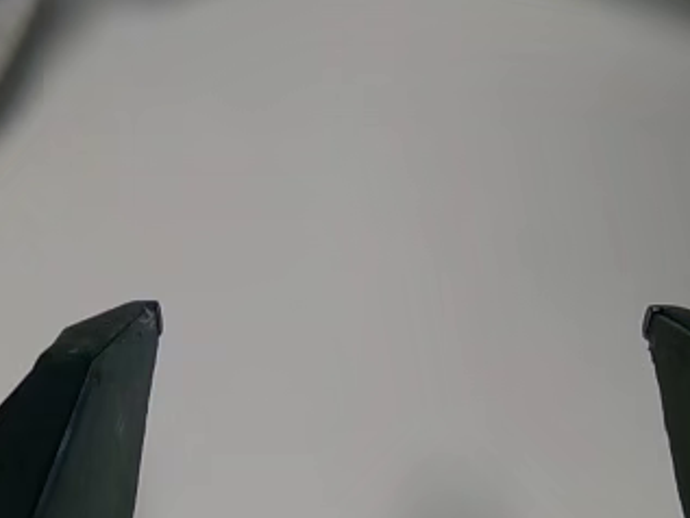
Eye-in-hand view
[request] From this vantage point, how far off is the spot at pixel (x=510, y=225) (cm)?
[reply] 25.7
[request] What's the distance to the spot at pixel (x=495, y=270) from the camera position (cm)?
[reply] 24.3
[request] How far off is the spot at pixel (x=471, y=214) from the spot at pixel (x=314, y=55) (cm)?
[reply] 9.7
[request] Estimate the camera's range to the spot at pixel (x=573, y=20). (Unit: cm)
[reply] 33.8
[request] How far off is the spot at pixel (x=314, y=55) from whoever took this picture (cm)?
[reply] 31.5
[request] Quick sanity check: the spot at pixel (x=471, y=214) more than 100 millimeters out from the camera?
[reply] Yes
